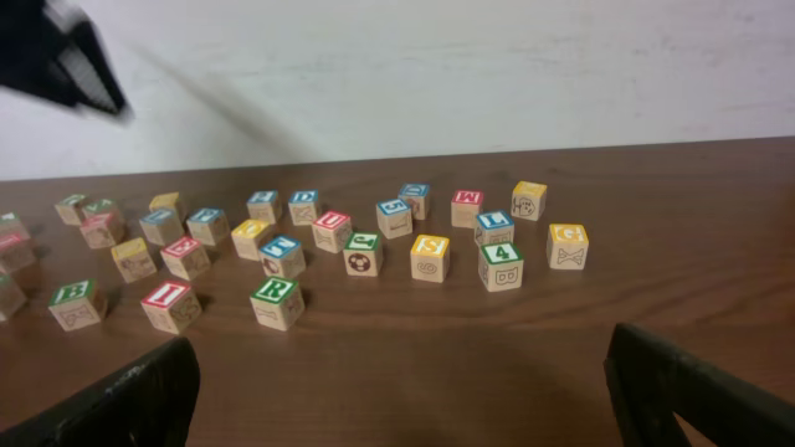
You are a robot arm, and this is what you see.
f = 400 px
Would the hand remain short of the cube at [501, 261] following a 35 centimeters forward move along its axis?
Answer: no
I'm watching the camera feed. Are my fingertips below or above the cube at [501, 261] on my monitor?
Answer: below
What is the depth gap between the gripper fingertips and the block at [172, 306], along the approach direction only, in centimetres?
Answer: 19.6 centimeters
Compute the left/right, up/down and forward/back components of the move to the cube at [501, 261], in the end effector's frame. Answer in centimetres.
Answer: 8.9 centimeters to the right, 10.0 centimeters down, 22.3 centimeters forward
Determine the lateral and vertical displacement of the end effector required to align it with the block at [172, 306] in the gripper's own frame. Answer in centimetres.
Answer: 18.2 centimeters to the left, 12.8 centimeters down
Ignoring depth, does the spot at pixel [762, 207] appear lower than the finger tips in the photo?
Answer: no
